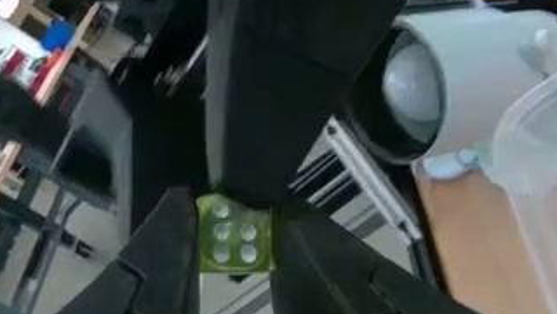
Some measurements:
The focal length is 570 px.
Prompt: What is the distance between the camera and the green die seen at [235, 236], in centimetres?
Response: approx. 10.4 centimetres

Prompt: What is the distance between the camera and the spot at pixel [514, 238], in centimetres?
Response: approx. 49.9 centimetres

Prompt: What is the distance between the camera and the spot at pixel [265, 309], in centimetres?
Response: approx. 227.6 centimetres

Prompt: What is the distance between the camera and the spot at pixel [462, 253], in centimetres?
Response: approx. 53.2 centimetres

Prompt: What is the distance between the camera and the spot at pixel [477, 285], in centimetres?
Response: approx. 50.2 centimetres

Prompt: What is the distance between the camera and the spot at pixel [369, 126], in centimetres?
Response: approx. 46.0 centimetres

